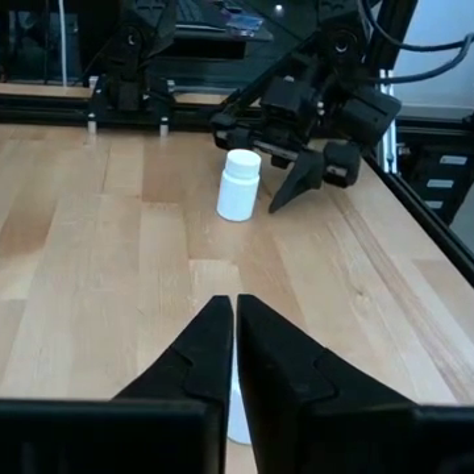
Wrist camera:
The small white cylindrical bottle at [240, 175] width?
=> Around 3.7 centimetres.
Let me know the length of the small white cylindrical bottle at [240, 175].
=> Around 7.5 centimetres.
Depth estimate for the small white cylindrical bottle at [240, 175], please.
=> Around 43.6 centimetres.
